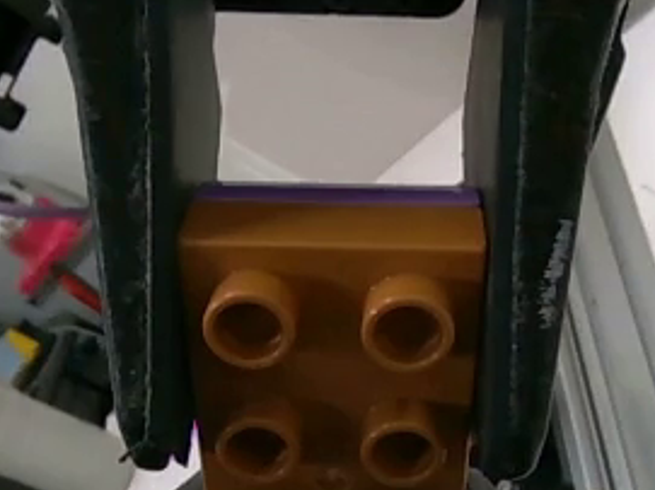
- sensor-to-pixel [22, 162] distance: 0.46 m
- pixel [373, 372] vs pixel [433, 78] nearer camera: pixel [373, 372]
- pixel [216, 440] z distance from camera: 0.11 m
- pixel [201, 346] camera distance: 0.10 m
